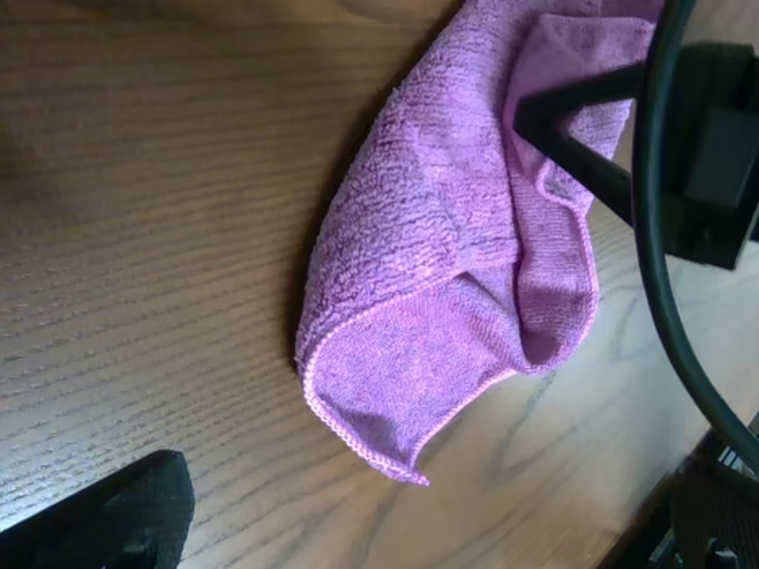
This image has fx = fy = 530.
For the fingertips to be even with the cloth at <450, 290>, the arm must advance 136 millimeters.
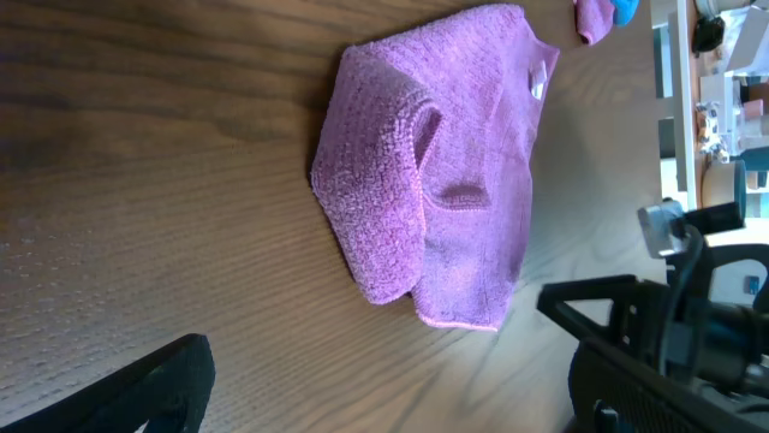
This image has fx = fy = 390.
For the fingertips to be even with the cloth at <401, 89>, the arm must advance 131 millimeters.
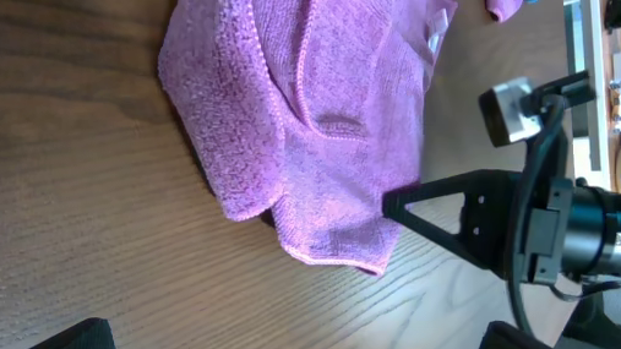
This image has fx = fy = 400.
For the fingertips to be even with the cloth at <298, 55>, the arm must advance 174 millimeters.
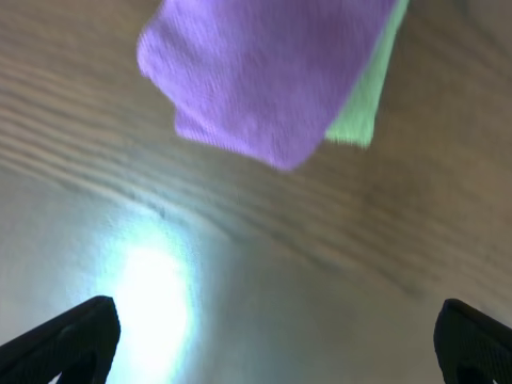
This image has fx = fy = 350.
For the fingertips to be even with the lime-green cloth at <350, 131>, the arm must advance 180 millimeters.
